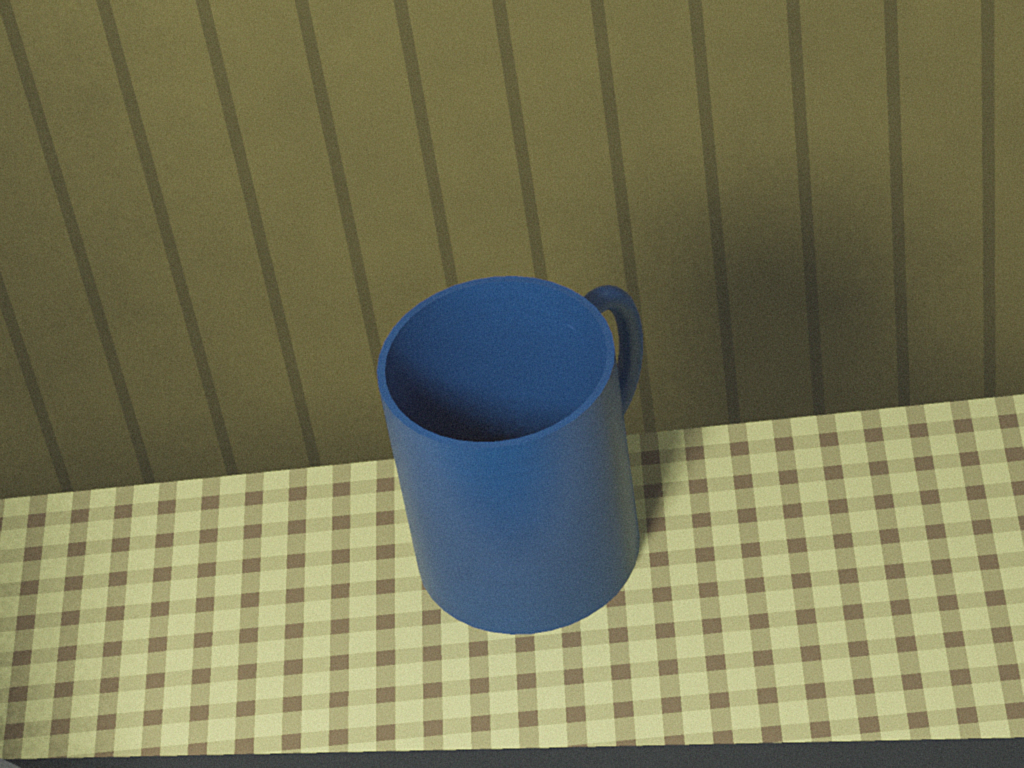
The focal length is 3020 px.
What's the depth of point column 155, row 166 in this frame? approximately 158 centimetres
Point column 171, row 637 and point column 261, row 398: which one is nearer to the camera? point column 171, row 637
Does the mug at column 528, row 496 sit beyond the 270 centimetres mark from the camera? no
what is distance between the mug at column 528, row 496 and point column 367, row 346 approximately 55 centimetres
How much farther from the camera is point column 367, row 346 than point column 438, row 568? approximately 49 centimetres
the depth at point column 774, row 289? approximately 166 centimetres
